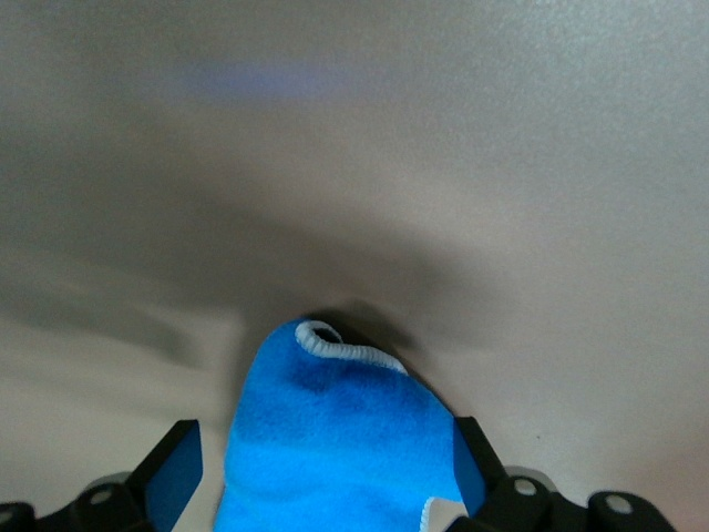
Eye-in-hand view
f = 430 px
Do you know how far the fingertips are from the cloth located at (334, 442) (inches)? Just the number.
0.6
